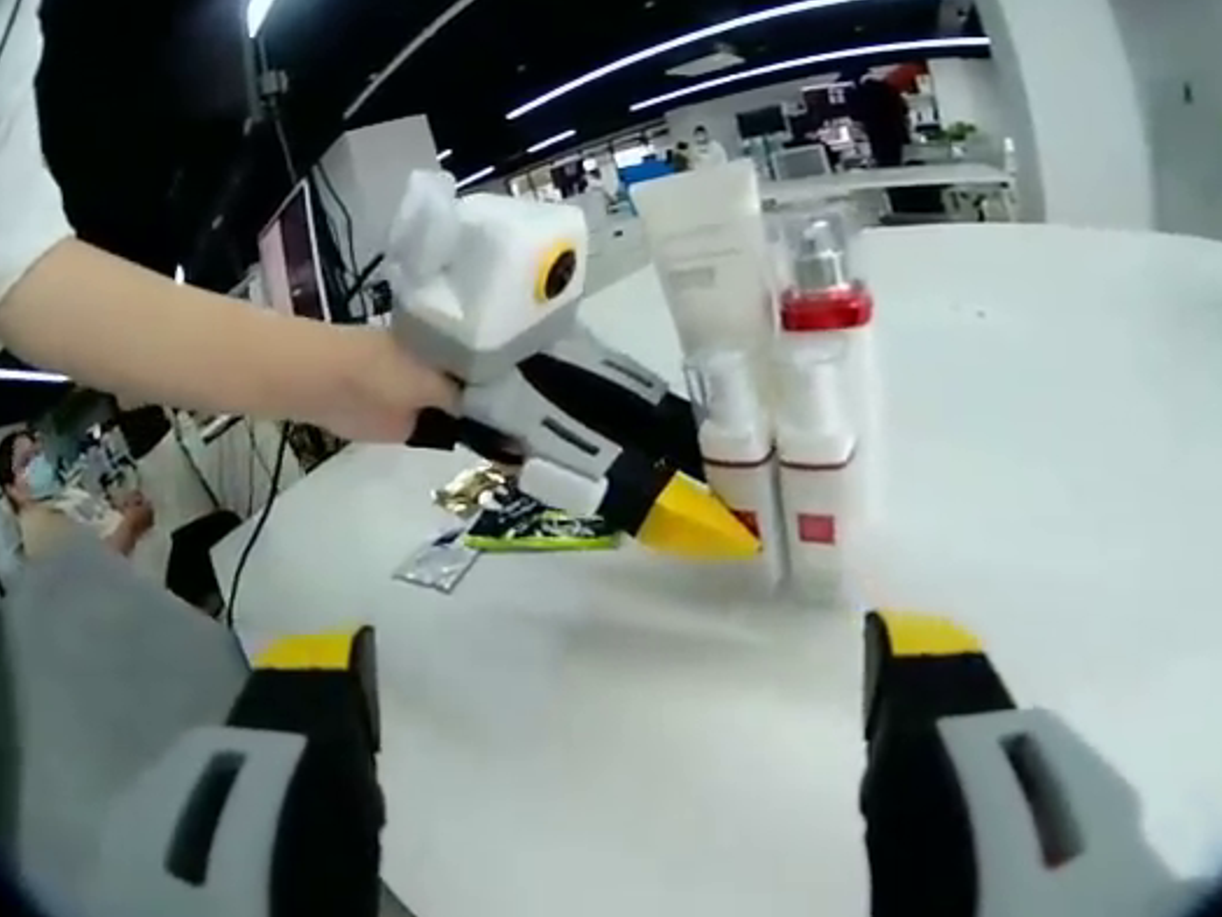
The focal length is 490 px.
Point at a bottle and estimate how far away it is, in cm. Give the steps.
Pixel: (740, 423)
Opposite edges: (708, 476), (773, 468)
Apparent size = √((773 - 708)² + (476 - 468)²) = 65 px
Actual size ≈ 2.5 cm
Depth = focal length · actual size / apparent size = 490 · 2.5 / 65 = 18.8 cm
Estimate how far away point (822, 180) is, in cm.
254.9
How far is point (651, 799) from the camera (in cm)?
13.7
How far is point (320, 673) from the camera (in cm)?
7.5
